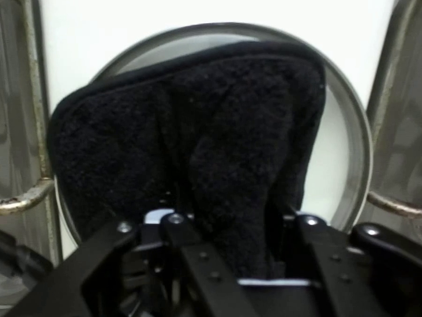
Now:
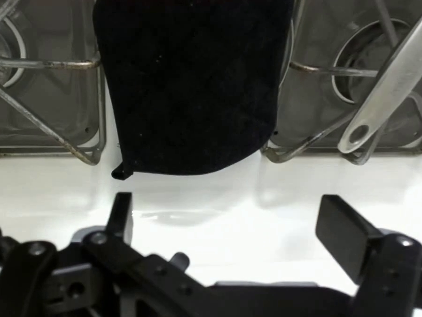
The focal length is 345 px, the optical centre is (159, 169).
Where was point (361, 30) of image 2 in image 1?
out of view
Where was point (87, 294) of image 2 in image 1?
on the gripper
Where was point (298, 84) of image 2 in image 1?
[378, 220]
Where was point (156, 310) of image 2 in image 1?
on the gripper
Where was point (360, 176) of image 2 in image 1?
out of view
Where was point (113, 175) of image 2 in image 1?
out of view
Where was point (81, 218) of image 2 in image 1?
out of view
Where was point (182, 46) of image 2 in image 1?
[177, 174]
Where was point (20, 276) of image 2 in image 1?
on the gripper
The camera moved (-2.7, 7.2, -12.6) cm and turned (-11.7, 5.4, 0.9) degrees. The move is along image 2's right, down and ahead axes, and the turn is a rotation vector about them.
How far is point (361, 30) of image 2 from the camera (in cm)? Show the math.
In image 1: out of view, so can't triangulate
Depth by eye ≈ 34.1 cm
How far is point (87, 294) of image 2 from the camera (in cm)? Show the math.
In image 1: it moves with the camera, so can't triangulate
Depth by eye ≈ 11.4 cm
